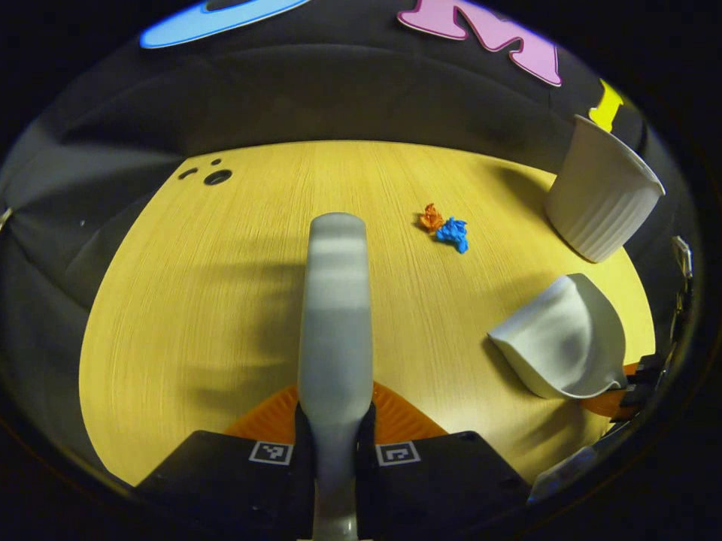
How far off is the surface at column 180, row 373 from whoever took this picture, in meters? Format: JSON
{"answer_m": 0.163}
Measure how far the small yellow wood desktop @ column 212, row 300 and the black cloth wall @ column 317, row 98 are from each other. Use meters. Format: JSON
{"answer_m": 0.407}
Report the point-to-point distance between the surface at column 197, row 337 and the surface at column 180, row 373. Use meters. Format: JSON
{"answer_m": 0.048}
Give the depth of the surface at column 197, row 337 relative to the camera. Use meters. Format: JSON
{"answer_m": 0.189}
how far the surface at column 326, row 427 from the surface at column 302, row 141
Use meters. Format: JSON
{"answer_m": 0.522}
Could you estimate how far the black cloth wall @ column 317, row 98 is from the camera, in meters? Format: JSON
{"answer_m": 0.316}
